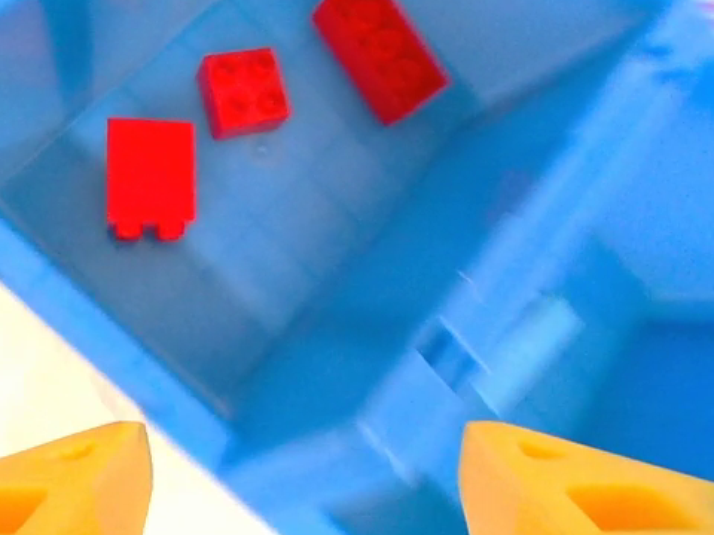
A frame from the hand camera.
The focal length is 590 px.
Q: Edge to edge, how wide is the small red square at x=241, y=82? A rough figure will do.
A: 33mm
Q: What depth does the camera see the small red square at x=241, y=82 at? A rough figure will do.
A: 245mm
